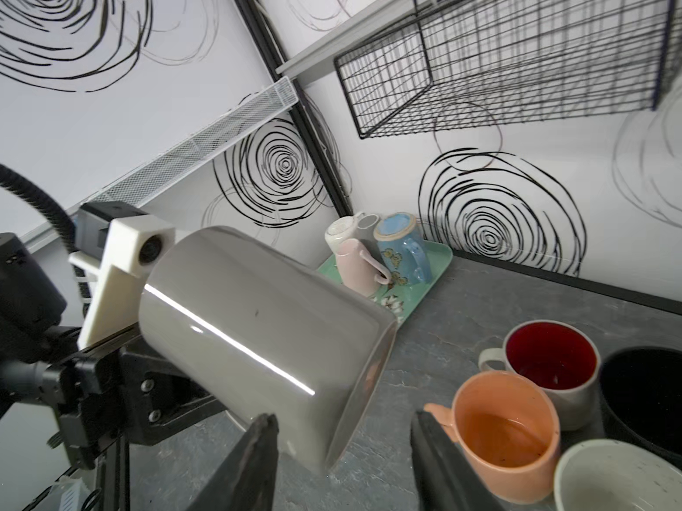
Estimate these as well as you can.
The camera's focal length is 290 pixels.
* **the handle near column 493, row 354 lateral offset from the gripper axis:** 18 cm right
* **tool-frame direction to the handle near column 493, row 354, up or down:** down
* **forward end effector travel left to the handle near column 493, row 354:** 20 cm
